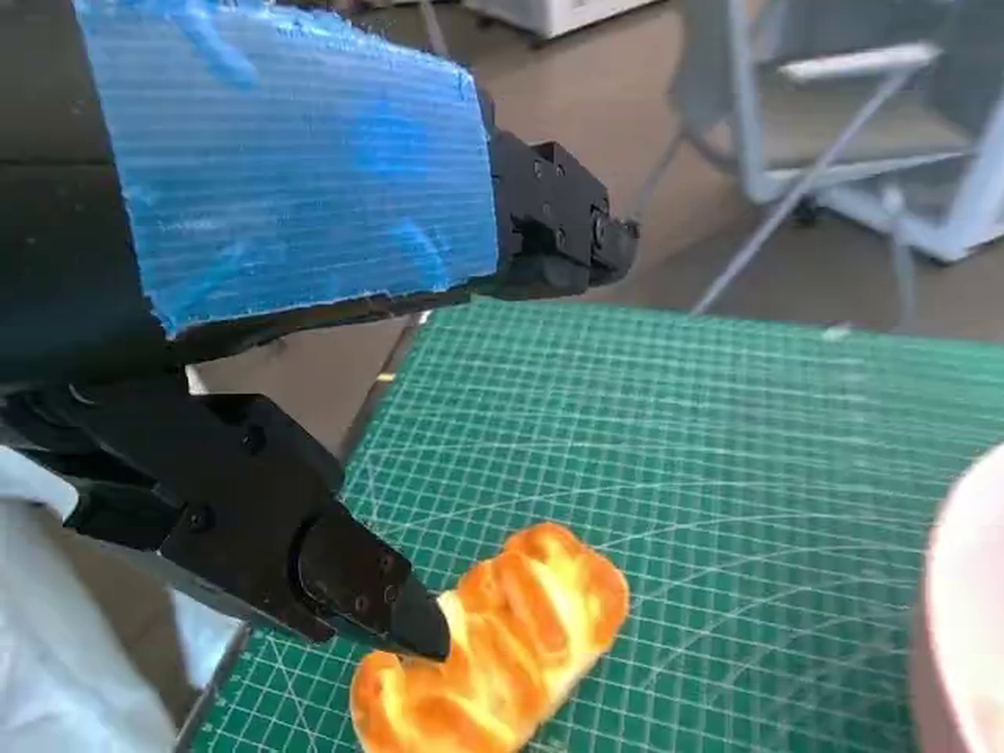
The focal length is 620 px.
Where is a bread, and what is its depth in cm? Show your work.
Position in the image: (535, 612)
Endpoints: (439, 597), (542, 722)
Span in pixels = √((542 - 439)² + (722 - 597)²) = 162 px
Actual span ≈ 5.8 cm
Depth = focal length · actual span / span in pixels = 620 · 5.8 / 162 = 22.2 cm
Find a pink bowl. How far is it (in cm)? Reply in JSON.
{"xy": [938, 675], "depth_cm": 15.1}
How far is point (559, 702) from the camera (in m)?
0.244
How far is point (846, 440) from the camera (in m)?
0.318
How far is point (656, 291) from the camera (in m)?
1.541
